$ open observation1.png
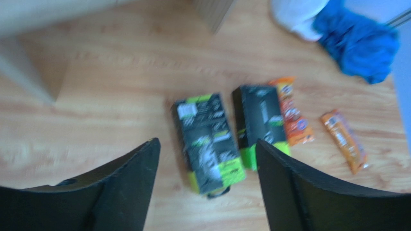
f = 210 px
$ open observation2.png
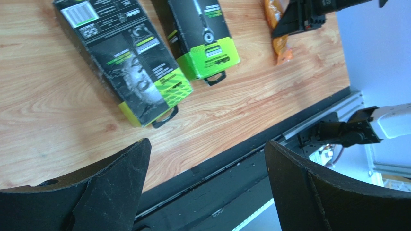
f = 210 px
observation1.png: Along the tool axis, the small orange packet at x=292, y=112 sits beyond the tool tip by 26 cm.
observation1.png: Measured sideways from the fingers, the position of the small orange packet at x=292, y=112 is 21 cm right.
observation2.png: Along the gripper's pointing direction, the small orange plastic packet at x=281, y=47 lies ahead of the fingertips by 38 cm.
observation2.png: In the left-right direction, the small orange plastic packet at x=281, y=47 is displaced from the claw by 18 cm right.
